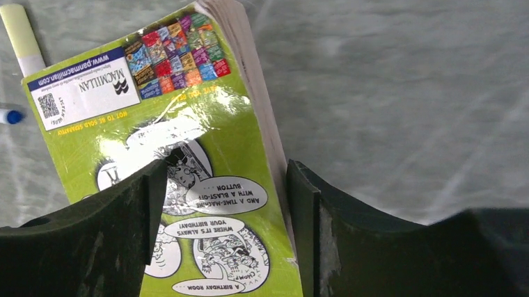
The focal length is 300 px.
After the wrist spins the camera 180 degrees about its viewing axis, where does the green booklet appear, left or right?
right
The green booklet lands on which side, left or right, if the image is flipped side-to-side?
right
